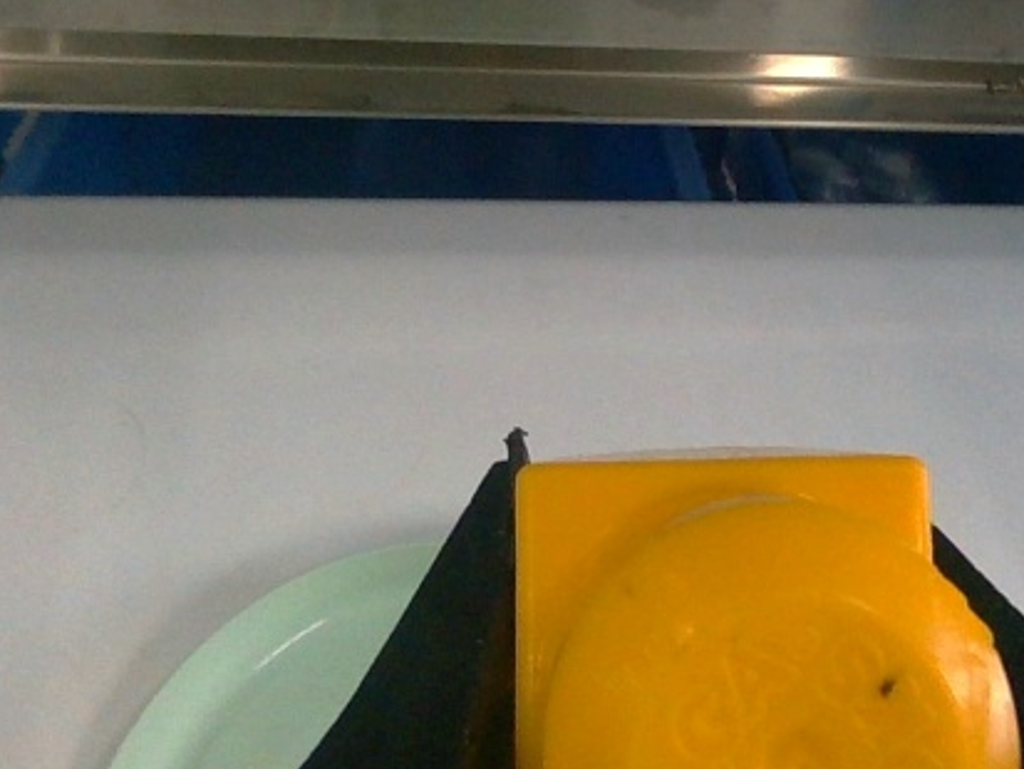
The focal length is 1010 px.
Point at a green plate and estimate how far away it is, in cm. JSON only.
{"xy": [211, 750], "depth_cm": 28.0}
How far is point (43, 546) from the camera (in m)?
0.321
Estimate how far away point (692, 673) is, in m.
0.060
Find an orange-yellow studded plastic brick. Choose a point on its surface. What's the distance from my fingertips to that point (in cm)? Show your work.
Where the fingertips would meet: at (680, 512), depth: about 10.0 cm
Orange-yellow studded plastic brick: at (752, 666), depth: about 6.0 cm
Forward = object depth - fingertip depth = 6.0 - 10.0 = -4.0 cm
Right of the fingertips: about 0.1 cm
Down from the fingertips: about 0.0 cm
Straight-line distance = sqrt(forward^2 + right^2 + down^2) = sqrt((-4.0)^2 + 0.1^2 + 0.0^2) = 4.0 cm
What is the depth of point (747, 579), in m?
0.063
